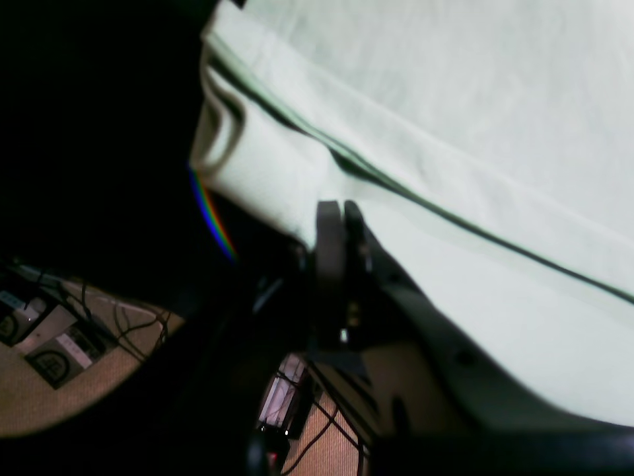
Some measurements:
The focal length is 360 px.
Of point (4, 21) and point (4, 422), the one nearer the lens is point (4, 21).
